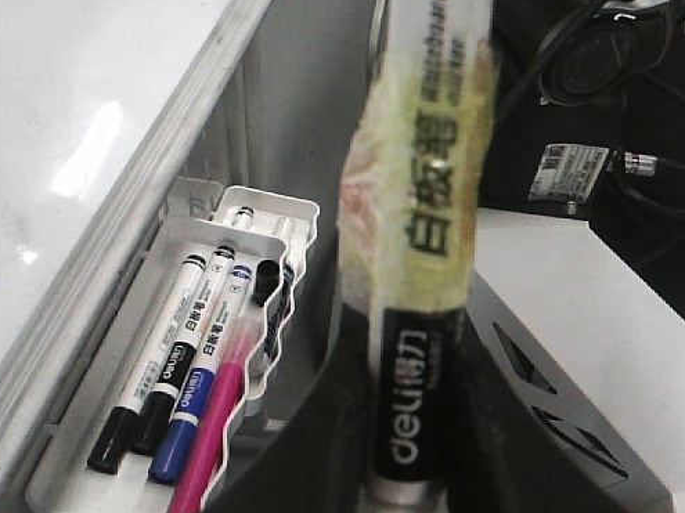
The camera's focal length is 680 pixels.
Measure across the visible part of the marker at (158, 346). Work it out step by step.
Actual span ≈ 14.3 cm
Edges: (99, 470), (201, 257)
Span in pixels = √((201 − 99)² + (470 − 257)²) = 236 px
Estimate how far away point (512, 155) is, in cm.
41.9
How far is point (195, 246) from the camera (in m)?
0.472
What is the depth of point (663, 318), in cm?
45.8
